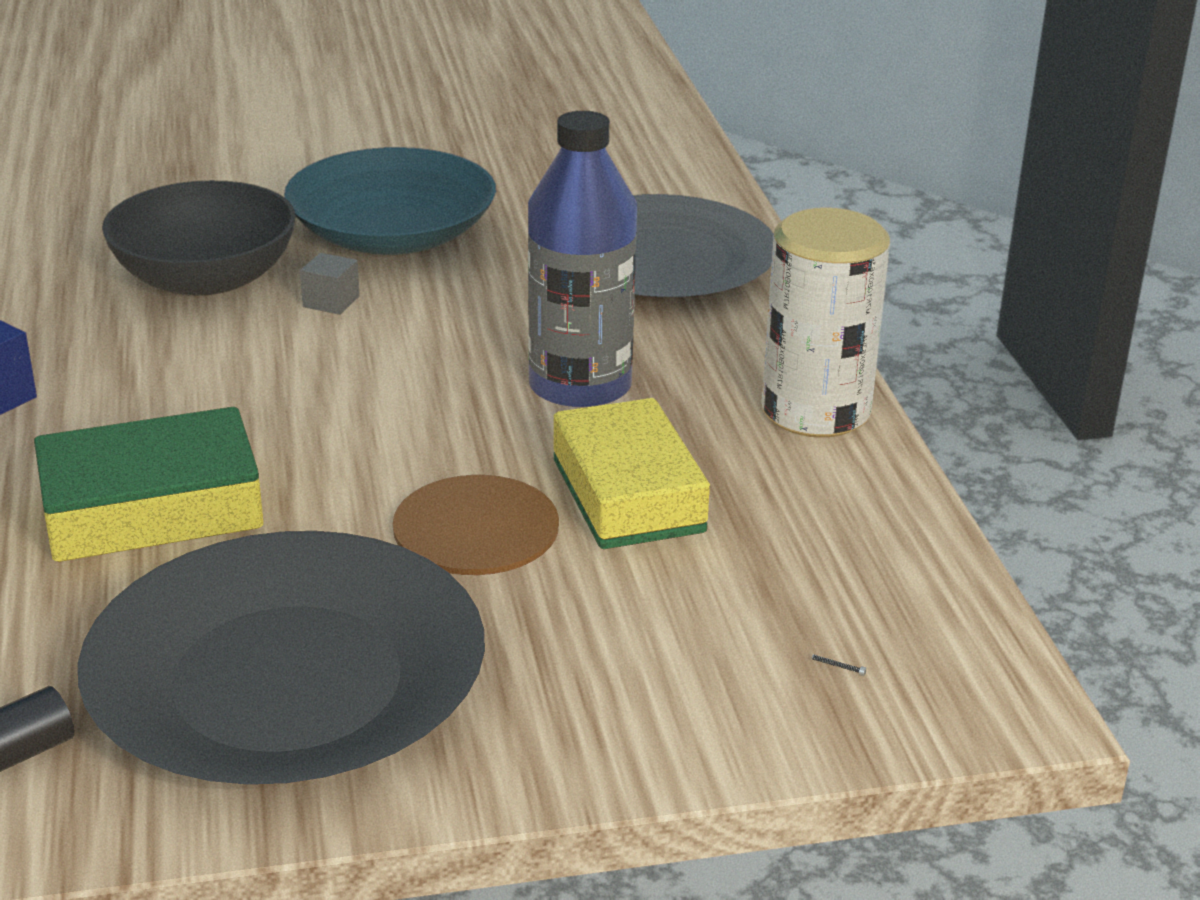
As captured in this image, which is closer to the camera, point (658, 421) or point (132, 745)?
point (132, 745)

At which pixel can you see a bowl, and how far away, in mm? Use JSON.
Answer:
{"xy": [390, 198], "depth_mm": 1356}

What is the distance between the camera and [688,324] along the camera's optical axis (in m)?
1.215

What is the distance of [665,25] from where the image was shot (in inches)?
152.35

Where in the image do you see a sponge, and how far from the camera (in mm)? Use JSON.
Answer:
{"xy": [147, 483], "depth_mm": 980}

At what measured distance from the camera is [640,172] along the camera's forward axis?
1417mm

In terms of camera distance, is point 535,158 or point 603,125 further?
point 535,158

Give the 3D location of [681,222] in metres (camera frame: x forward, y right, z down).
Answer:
(1.328, 0.058, -0.163)

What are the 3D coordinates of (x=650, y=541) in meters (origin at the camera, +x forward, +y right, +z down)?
(1.006, 0.027, 0.050)

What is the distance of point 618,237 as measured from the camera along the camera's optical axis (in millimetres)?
1072

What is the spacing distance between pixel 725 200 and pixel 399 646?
571mm

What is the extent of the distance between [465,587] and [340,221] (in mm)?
443

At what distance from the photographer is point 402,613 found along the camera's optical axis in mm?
935

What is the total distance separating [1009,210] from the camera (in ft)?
11.644

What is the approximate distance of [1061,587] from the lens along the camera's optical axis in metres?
2.559

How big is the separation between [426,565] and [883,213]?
273.8 centimetres

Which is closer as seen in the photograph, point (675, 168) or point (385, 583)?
point (385, 583)

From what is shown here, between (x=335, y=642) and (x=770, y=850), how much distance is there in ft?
4.254

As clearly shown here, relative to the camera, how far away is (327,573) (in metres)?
0.958
